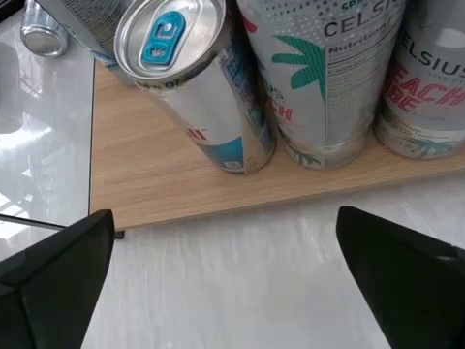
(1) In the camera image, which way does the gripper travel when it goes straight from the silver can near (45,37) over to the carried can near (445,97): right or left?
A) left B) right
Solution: B
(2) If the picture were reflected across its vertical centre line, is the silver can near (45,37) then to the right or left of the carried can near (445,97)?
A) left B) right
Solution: B
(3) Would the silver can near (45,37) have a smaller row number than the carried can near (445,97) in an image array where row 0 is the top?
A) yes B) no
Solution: A
